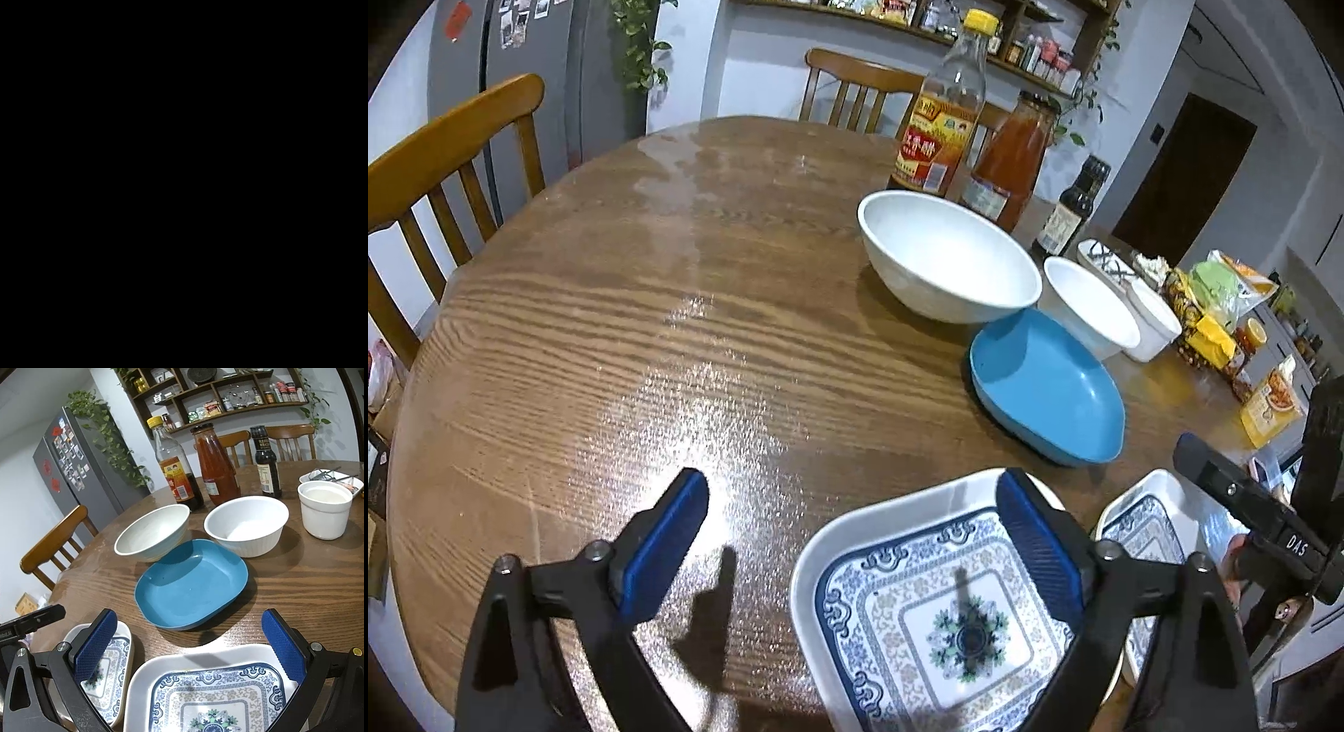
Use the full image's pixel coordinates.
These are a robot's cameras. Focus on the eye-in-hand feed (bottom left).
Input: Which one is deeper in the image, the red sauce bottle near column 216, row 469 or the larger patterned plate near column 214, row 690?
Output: the red sauce bottle
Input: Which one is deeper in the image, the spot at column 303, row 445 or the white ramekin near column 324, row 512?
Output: the spot at column 303, row 445
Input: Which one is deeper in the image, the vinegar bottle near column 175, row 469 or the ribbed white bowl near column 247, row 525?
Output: the vinegar bottle
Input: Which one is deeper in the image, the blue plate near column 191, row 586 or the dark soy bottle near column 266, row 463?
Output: the dark soy bottle
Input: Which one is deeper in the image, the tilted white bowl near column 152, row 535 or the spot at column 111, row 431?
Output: the spot at column 111, row 431
